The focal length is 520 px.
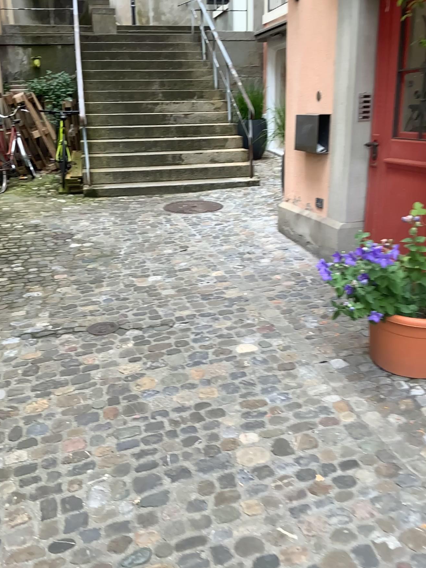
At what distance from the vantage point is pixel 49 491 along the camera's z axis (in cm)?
202

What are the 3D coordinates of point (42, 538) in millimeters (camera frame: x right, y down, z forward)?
(-599, 891, 1824)

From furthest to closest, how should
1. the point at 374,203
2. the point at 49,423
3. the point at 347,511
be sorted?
the point at 374,203
the point at 49,423
the point at 347,511

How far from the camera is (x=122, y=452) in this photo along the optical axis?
2199mm

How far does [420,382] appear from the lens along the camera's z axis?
103 inches

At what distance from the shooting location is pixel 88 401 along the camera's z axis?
2537mm

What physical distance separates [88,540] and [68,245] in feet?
10.9

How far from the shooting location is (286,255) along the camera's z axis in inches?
172

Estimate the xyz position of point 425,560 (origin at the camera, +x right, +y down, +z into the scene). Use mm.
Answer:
(694, 903, 1690)

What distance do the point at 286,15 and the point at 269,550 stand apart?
13.1ft

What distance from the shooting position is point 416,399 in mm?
2474

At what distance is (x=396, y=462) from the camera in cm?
210

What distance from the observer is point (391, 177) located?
3.59 meters

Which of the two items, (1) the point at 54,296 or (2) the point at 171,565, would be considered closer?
(2) the point at 171,565

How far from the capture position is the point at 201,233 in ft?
16.3

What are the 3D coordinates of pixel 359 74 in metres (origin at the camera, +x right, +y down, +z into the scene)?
(1.03, -1.48, 3.65)

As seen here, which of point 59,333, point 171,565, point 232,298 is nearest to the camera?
point 171,565

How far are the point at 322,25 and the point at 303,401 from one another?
2932 mm

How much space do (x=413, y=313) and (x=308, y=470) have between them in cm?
95

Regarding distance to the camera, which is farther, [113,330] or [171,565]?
[113,330]

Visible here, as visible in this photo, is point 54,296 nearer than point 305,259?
Yes

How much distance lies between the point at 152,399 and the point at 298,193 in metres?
2.63

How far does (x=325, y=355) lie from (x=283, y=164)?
90.3 inches
